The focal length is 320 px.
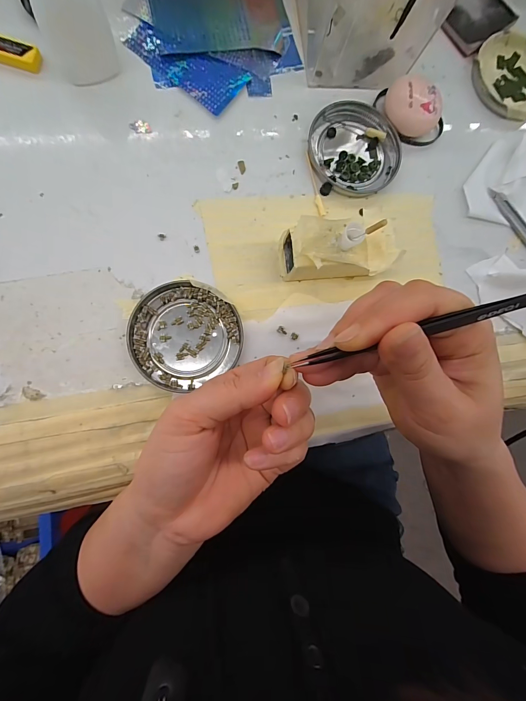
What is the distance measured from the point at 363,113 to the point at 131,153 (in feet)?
0.648

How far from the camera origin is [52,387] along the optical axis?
0.723 feet

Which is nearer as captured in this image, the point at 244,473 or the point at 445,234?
the point at 244,473

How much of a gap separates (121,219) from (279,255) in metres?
0.122

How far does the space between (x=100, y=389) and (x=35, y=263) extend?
10.2cm

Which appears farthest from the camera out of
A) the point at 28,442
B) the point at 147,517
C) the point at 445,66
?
the point at 445,66

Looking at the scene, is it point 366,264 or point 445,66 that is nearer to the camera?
point 366,264

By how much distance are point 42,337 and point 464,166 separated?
0.375 m

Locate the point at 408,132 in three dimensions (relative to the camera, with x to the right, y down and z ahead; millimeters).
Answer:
(123, -185, 267)

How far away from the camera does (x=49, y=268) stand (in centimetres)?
22.6

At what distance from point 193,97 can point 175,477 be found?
0.282 metres

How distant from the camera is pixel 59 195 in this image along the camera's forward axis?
0.233m

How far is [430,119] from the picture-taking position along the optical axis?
264mm

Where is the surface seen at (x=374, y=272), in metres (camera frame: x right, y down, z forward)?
(0.080, -0.056, 0.225)

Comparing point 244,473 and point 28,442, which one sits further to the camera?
point 28,442

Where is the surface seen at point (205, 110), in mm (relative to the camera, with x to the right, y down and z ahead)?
(-46, -193, 253)

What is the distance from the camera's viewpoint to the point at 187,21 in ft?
0.835

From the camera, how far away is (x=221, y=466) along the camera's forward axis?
0.181 m

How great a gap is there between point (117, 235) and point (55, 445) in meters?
0.154

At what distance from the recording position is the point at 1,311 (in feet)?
0.720

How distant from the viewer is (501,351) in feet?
0.899

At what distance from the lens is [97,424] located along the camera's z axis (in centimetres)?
21.4

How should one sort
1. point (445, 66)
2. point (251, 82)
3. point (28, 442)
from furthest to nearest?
point (445, 66)
point (251, 82)
point (28, 442)
